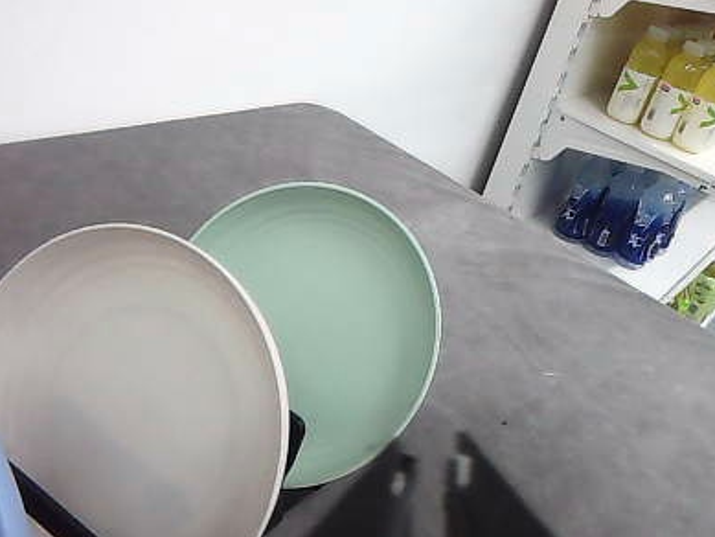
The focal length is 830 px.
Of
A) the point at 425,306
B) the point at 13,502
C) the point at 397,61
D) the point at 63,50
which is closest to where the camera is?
the point at 13,502

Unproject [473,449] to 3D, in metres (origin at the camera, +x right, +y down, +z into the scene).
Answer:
(0.092, 0.145, 0.662)

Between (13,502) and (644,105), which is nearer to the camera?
(13,502)

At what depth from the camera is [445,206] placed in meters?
1.04

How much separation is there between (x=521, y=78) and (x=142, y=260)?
143.8cm

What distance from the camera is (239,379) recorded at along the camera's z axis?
44.1 centimetres

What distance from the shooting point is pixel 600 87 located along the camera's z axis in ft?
5.92

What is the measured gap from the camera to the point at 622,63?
1793mm

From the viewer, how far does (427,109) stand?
5.070 feet

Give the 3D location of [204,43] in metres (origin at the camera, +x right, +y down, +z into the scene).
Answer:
(-0.186, -0.277, 1.047)

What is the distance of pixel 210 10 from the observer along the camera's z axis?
3.361 feet

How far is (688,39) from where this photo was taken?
1625 mm

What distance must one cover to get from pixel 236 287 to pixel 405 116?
1.13m

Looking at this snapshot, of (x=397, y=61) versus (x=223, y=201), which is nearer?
(x=223, y=201)

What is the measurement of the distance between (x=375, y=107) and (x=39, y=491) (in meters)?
1.08

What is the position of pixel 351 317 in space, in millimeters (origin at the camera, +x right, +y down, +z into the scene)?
(-4, 34, 578)

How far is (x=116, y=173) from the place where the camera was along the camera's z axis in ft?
2.95

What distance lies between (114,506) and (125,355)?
81 millimetres

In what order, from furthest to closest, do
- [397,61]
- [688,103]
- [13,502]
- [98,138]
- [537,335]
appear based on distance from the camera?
[688,103] > [397,61] > [98,138] > [537,335] > [13,502]

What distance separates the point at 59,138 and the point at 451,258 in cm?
44.3

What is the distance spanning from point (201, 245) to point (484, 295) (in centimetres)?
37.1

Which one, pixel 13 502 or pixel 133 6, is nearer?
pixel 13 502

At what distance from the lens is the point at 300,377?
1.895 feet
